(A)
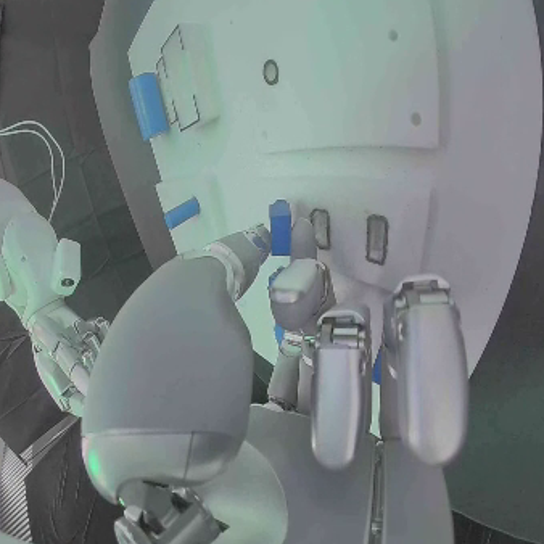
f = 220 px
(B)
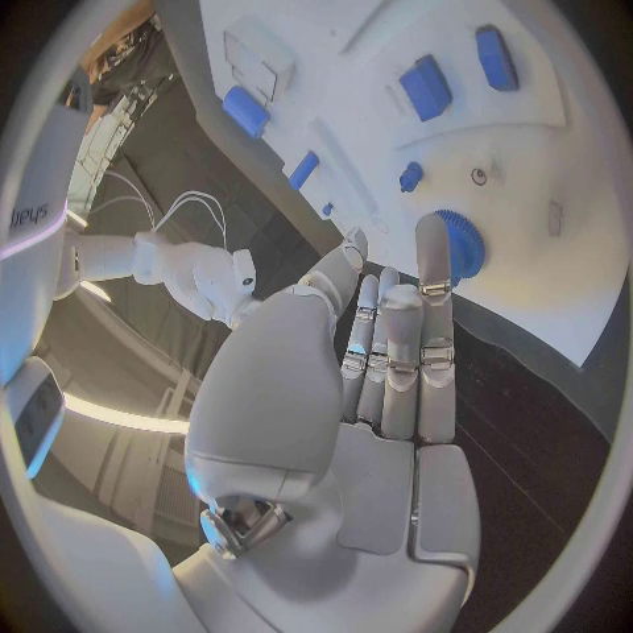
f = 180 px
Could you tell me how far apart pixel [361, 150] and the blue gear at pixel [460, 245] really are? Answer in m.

Roughly 0.110 metres.

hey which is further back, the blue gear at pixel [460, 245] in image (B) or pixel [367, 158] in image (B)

Pixel [367, 158] in image (B).

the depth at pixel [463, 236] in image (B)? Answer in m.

Roughly 0.106 metres.

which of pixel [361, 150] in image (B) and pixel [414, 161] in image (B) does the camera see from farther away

Pixel [361, 150] in image (B).

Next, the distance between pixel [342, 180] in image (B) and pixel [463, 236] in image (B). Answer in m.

Roughly 0.134 metres.

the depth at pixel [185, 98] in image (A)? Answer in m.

Roughly 0.152 metres.

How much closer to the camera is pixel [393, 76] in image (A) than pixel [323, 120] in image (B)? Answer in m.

0.056 metres.

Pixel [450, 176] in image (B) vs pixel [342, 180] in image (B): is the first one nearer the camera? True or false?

True.

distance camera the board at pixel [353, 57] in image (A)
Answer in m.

Roughly 0.080 metres.

